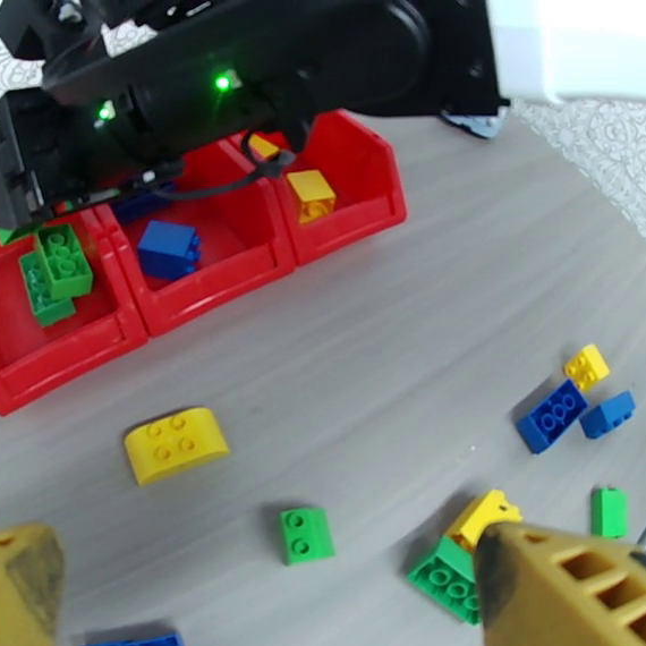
How do I get the green lego at (442, 575) to the location of the yellow lego at (181, 441)? Answer in camera directions: left/right, up/down, forward/back. (Unit: centimeters) No need to be exact. 16 centimeters left; 8 centimeters up; 4 centimeters forward.
Taking the yellow lego at (181, 441) as the fixed target, in which direction, right or left, must the yellow brick at (490, 508) travel within the frame? Left.
hey, quick one: which side does the blue brick at (562, 407) need to scoot toward to be centred horizontally in the picture? Left.
Starting from the blue brick at (562, 407), which way in the image do you go to reach the green lego at (442, 575): up or down? Down.
